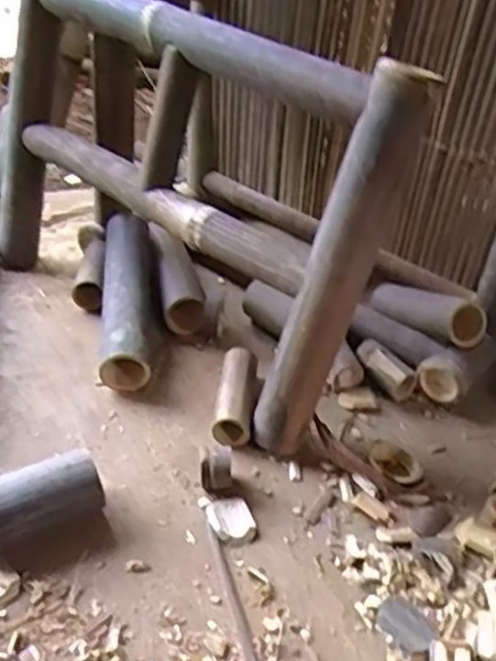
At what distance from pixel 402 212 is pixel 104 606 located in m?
0.721

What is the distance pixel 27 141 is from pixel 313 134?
1.481 feet

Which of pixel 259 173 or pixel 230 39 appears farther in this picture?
pixel 259 173

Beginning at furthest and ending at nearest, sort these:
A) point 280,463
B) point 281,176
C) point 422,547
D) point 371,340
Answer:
point 281,176 > point 371,340 > point 280,463 > point 422,547

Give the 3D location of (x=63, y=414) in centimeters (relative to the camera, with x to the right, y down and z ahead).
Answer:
(-24.9, 11.5, 95.1)

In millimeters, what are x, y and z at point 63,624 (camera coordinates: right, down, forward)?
(-191, 305, 719)

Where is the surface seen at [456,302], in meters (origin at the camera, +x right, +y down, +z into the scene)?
(0.304, -0.041, 1.016)

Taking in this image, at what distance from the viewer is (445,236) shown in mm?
1087

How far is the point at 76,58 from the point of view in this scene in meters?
1.905

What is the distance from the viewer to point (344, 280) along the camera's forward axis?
2.678 ft

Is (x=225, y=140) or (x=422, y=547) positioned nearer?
(x=422, y=547)

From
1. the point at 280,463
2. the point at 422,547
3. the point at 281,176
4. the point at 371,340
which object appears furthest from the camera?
the point at 281,176

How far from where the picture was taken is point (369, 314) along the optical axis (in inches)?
42.56

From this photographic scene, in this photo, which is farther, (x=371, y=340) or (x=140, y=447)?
(x=371, y=340)

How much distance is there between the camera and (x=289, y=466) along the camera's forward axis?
0.925 meters

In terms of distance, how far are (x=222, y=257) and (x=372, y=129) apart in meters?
0.261

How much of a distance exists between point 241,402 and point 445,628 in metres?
0.377

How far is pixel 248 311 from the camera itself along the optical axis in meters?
1.143

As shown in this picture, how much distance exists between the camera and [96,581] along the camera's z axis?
76.3 centimetres

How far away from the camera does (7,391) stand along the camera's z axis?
983 millimetres

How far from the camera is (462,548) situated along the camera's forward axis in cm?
83.8

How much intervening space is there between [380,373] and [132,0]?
642 mm

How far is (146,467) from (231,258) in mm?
290
